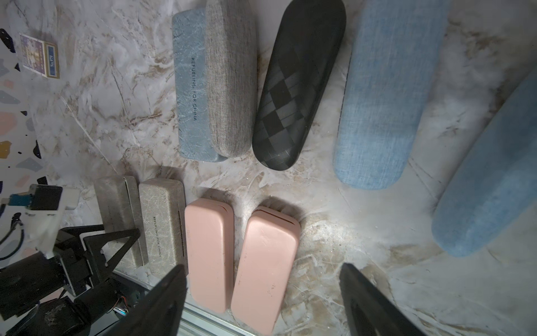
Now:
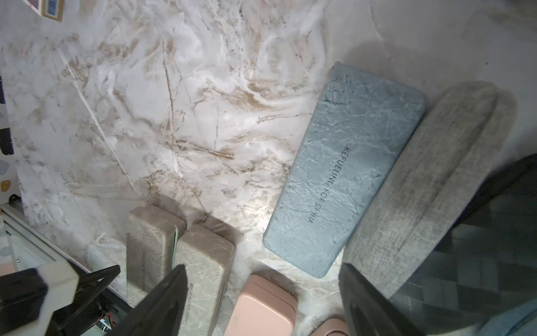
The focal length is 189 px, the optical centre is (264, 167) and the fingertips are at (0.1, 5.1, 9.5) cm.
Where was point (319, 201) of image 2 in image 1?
[194, 102]
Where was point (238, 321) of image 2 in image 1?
[190, 234]
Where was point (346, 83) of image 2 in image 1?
[178, 22]
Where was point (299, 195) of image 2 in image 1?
[184, 104]
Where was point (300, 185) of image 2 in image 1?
[182, 97]
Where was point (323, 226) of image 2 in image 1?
[202, 118]
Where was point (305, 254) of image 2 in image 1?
[201, 146]
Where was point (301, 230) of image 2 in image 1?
[193, 129]
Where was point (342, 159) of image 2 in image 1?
[193, 66]
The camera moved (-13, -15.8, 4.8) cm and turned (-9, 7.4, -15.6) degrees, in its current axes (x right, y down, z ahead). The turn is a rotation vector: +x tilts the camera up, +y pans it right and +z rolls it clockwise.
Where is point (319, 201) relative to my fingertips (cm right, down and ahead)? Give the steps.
In image 1: (194, 102)
Lens distortion: small
Corrected for the turn = (194, 102) rotated by (9, -7.4, 15.6) degrees = (186, 39)
Disparity in y = 39 - 201 = -162 px
Pixels from centre = 39 - 167 = -128 px
Depth = (focal length * move down - pixels from centre * move ahead) / disparity = (189 * (-15.8) - (-128) * 4.8) / (-162) = (-2986.2 - (-614.4)) / (-162) = -2371.8 / (-162) = 14.6 cm
Right of the camera = (x - centre x) * depth / focal length = (319 - 264) * 14.6 / 189 = 4.2 cm
Down from the camera = (y - centre y) * depth / focal length = (201 - 167) * 14.6 / 189 = 2.6 cm
From the fingertips = (right, down, depth) - fingertips = (4.2, 2.6, 14.6) - (0.1, 5.1, 9.5) = (4.1, -2.5, 5.1) cm
Between the fingers? no
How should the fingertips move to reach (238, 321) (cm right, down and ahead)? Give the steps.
In image 1: (190, 234)
Lens distortion: small
Corrected for the turn = (190, 234) rotated by (9, -7.4, 15.6) degrees = (151, 180)
Disparity in y = 180 - 321 = -141 px
Pixels from centre = 180 - 167 = 13 px
Depth = (focal length * move down - pixels from centre * move ahead) / disparity = (189 * (-15.8) - 13 * 4.8) / (-141) = (-2986.2 - 62.4) / (-141) = -3048.6 / (-141) = 21.6 cm
Right of the camera ≈ -2.9 cm
Down from the camera ≈ 16.4 cm
From the fingertips = (right, down, depth) - fingertips = (-2.9, 16.4, 21.6) - (0.1, 5.1, 9.5) = (-3.0, 11.3, 12.1) cm
Between the fingers? no
